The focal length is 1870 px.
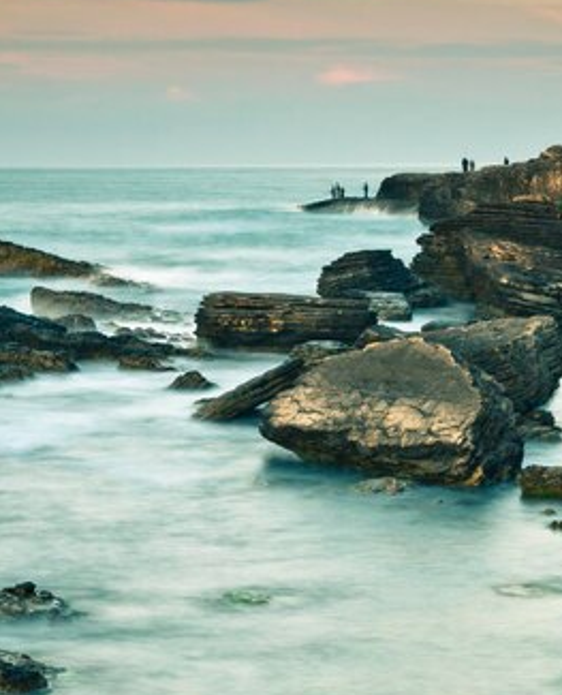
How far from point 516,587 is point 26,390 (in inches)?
638

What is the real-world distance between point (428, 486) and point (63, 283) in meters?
34.7

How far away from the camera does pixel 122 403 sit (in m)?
32.3

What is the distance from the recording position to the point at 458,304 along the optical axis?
49782 mm

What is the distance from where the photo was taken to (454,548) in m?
20.8

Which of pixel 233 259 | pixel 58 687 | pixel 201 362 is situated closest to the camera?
pixel 58 687

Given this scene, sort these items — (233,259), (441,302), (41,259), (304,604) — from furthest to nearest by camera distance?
(233,259)
(41,259)
(441,302)
(304,604)

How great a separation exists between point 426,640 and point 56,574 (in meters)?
4.67

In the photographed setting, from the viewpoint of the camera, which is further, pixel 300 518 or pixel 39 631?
pixel 300 518

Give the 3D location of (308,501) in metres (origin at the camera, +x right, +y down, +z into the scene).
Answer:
(0.35, 1.92, 23.42)

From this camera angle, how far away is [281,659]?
16.3m

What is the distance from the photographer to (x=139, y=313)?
47.5m

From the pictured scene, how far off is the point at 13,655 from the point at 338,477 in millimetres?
9410

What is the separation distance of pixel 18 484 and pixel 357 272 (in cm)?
2453

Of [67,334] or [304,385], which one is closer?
[304,385]

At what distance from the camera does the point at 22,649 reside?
53.8ft

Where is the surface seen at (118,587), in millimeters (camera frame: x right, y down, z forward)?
(-1671, 2463, 19240)

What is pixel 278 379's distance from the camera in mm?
29435

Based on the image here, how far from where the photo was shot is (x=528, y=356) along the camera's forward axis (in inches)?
1149

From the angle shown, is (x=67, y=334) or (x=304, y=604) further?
(x=67, y=334)

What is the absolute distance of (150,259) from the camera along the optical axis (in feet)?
241

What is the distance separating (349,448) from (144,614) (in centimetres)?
712

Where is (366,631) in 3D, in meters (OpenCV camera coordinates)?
(0.79, 2.63, 17.31)
